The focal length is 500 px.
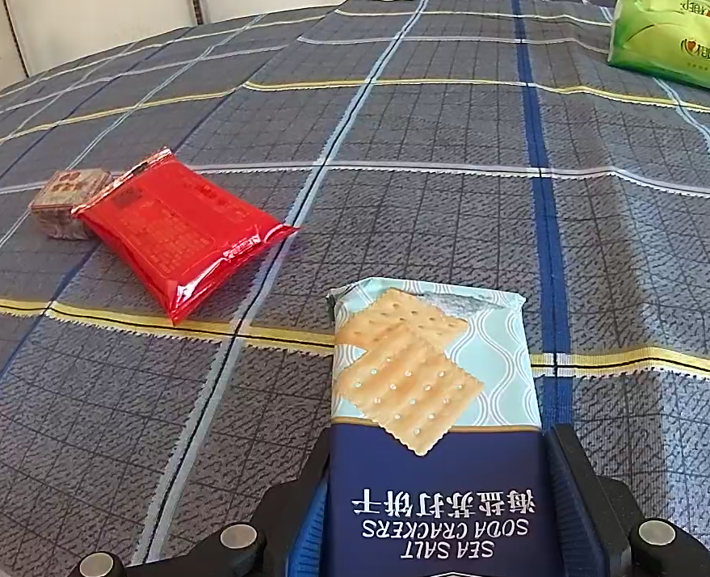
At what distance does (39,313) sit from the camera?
198 mm

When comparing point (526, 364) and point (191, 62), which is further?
point (191, 62)

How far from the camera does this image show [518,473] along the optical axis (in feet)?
0.33

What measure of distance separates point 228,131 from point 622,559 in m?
0.30

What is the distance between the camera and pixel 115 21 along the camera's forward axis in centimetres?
75.5

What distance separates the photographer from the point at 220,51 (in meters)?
0.45

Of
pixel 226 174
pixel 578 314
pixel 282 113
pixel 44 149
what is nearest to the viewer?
pixel 578 314

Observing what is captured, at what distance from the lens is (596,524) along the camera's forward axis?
0.07 meters

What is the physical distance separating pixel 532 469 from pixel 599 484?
0.02m

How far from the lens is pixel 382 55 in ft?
1.18

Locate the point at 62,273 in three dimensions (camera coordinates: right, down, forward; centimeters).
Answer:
(-14.7, -0.9, 21.7)

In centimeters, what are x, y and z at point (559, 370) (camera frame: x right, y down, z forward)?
(6.0, 2.4, 13.7)

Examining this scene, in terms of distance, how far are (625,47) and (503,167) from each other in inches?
7.28

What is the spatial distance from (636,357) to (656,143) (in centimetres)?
15.4

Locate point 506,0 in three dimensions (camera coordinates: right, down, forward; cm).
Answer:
(16.0, -33.9, 49.1)

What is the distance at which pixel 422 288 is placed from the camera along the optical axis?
0.14 meters

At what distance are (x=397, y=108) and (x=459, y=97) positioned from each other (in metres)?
0.04

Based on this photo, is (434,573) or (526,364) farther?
(526,364)

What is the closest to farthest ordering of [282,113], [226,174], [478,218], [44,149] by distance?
[478,218] < [226,174] < [282,113] < [44,149]

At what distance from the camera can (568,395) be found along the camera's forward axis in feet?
0.43

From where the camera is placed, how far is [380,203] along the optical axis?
0.21 metres

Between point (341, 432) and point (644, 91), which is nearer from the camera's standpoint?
point (341, 432)

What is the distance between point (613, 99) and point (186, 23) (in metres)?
0.74
